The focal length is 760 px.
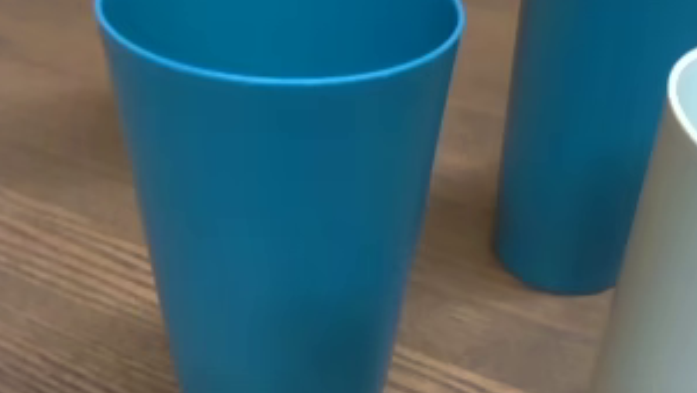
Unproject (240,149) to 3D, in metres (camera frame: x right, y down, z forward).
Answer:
(-0.023, -0.010, 0.169)

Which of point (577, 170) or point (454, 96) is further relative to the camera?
point (454, 96)

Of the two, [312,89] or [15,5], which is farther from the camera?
[15,5]

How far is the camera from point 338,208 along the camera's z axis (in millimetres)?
183

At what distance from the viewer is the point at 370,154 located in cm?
17.6

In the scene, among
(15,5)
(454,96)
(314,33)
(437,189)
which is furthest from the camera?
(15,5)

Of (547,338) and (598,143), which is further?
(547,338)

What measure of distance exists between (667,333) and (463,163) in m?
0.266

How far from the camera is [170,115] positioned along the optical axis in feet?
0.555

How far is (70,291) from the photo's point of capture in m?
0.340

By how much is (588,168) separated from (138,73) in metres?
0.198

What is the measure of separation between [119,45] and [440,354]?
0.199 m

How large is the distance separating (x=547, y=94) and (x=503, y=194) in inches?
2.56

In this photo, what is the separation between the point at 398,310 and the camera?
23.6 cm

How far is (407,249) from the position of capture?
0.216 metres

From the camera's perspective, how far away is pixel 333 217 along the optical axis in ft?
0.605

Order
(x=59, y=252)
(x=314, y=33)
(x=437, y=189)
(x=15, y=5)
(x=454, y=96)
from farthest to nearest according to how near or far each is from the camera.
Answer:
(x=15, y=5), (x=454, y=96), (x=437, y=189), (x=59, y=252), (x=314, y=33)

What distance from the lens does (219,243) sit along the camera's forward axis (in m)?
0.189

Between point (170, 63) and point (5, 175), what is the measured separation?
0.281m

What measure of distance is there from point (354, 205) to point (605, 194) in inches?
6.38

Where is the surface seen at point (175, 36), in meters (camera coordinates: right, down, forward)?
(-0.049, -0.046, 0.223)

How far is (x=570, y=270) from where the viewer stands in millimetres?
336

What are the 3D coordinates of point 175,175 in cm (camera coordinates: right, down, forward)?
(-3.9, -0.5, 18.1)
